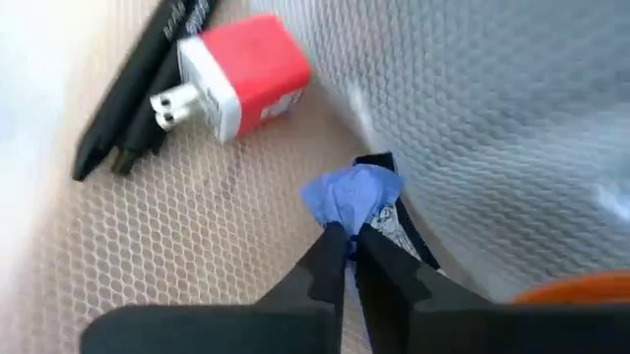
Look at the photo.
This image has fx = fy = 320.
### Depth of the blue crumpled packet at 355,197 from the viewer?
0.105 m.

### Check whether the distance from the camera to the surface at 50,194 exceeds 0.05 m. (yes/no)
Yes.

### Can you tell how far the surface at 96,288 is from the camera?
0.108 m.

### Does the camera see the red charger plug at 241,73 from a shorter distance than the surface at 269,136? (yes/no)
Yes.

